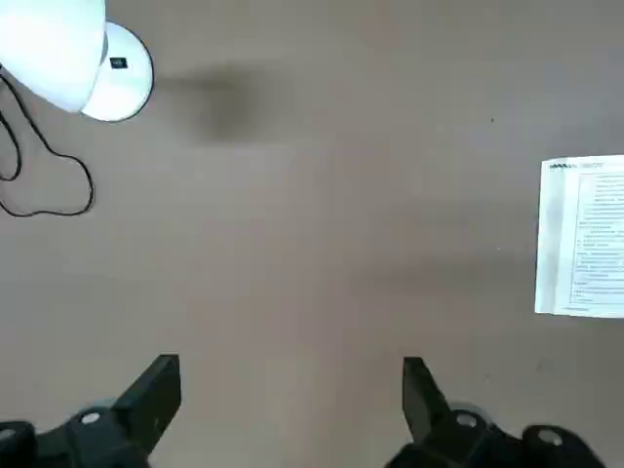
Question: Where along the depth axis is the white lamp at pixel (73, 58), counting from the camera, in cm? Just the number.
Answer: 29.6

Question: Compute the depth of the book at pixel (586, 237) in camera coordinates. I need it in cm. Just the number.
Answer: 55.7

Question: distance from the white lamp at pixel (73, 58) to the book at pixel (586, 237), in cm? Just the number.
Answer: 66.5

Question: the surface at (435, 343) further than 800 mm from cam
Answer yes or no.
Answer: No

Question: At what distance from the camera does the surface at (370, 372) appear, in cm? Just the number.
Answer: 62.7

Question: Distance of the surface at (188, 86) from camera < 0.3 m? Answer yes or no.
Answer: No

